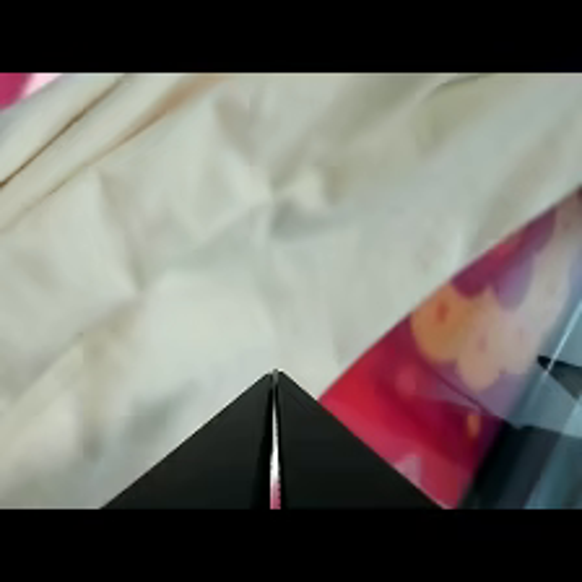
distance from camera to the spot at pixel column 528, row 419, in cm? Tell me briefly.
Answer: Somewhere near 44.1 centimeters.
Need depth of the spot at pixel column 505, row 458 from the camera. Answer in cm. Tell me briefly.
Answer: Maybe 42.4 centimeters.
Let me know the depth of the spot at pixel column 533, row 406. Answer in cm. Tell me briefly.
Answer: Roughly 44.4 centimeters.
How distant is the spot at pixel column 533, row 406 from the spot at pixel column 528, row 365, in cm? Tell me briefly.
Answer: Looks like 3.3 centimeters.
If you measured straight from the spot at pixel column 575, row 385 to the spot at pixel column 552, row 450 with a ruler, what would you get, in cm? Tell me briefly.
Answer: Approximately 5.8 centimeters.
